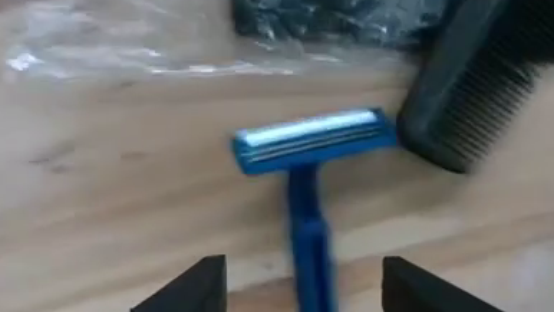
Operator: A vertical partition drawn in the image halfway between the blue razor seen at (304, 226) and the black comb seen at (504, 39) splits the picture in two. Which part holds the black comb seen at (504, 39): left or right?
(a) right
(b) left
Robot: a
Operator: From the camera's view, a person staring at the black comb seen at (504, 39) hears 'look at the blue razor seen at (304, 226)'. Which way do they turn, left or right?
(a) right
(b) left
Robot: b
